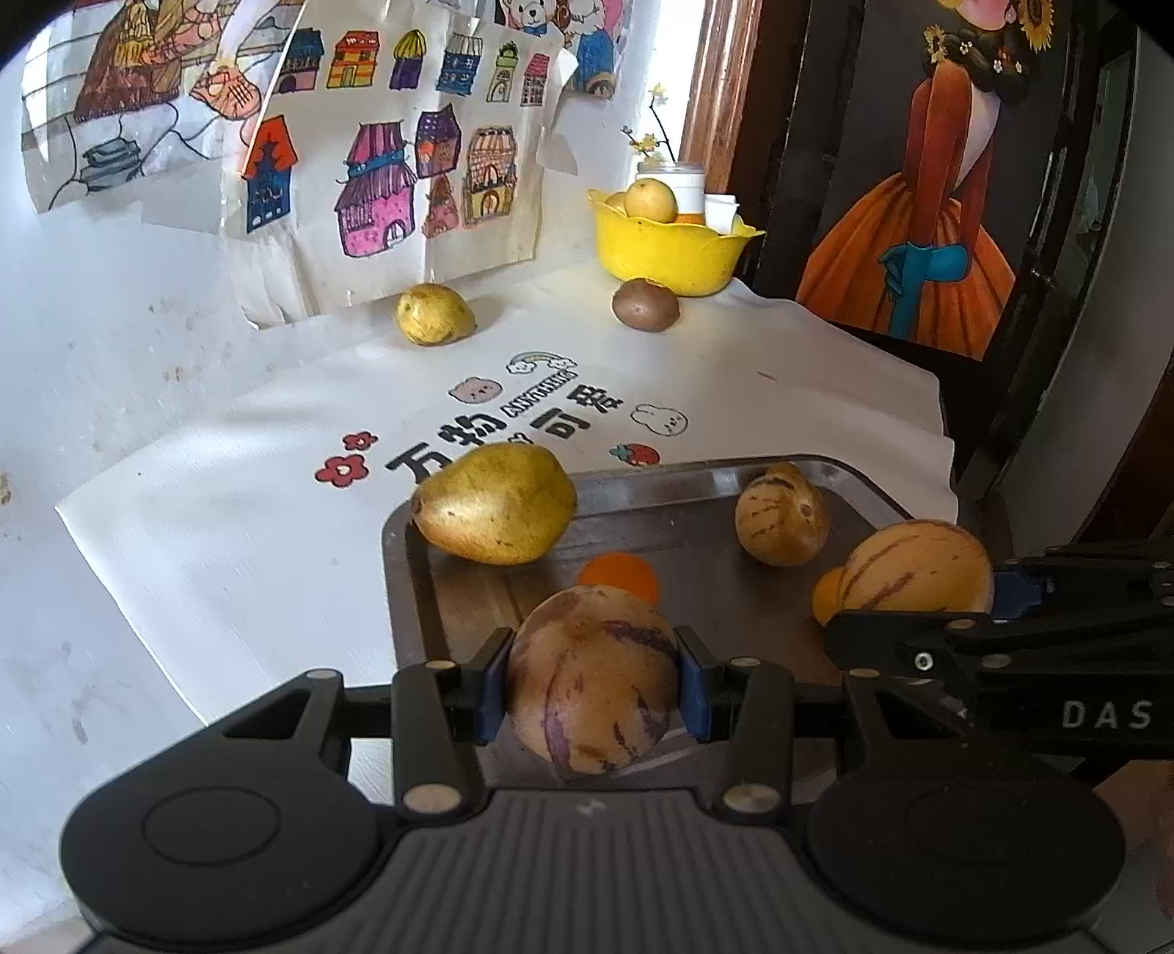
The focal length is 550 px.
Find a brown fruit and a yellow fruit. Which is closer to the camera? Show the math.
Brown fruit: pixel (593, 657), depth ~ 11.9 cm
Yellow fruit: pixel (499, 505), depth ~ 21.9 cm
Comparison: 11.9 < 21.9
Closer to the camera: brown fruit
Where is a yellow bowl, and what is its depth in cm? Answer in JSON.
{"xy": [682, 256], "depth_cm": 54.7}
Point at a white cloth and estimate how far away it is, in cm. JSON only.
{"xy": [242, 568], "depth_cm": 22.4}
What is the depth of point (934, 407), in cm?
51.0
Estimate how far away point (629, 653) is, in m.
0.121
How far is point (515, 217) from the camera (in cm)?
51.4
